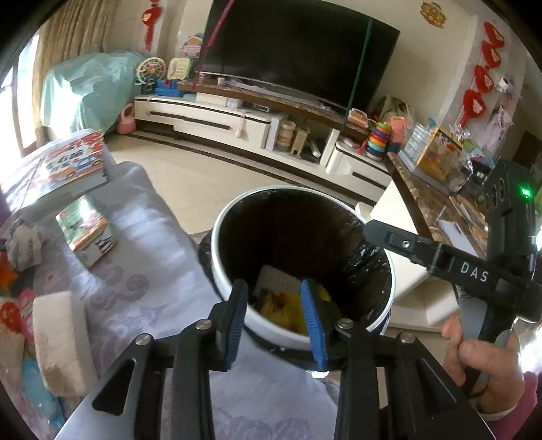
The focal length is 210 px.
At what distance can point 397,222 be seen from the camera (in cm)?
75.0

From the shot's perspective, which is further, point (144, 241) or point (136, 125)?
point (136, 125)

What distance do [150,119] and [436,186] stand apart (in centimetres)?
166.4

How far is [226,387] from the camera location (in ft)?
0.35

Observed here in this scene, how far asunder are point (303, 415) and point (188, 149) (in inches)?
53.24

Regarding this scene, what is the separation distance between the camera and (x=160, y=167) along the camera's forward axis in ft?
3.21

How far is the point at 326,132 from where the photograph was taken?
116.8 cm

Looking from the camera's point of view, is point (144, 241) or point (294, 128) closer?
point (144, 241)

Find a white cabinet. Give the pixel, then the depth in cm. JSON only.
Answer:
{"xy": [203, 117], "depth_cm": 105.2}

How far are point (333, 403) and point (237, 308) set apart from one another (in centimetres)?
10.5

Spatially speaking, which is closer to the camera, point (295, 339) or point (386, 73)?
point (295, 339)

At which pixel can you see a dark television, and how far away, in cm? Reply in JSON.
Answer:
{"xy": [298, 54], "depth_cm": 84.9}

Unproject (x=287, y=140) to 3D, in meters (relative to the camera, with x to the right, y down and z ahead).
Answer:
(0.077, -0.528, 1.100)

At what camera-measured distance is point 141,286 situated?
0.14 metres

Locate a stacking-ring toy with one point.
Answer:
(378, 142)

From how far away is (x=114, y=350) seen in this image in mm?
97

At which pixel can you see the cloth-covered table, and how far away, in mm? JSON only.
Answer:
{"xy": [136, 271], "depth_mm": 140}

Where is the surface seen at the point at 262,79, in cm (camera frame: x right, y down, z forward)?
(-6.8, -90.9, 100.0)

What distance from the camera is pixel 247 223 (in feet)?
0.83

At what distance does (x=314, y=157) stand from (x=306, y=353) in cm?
120.6

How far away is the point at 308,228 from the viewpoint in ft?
0.94
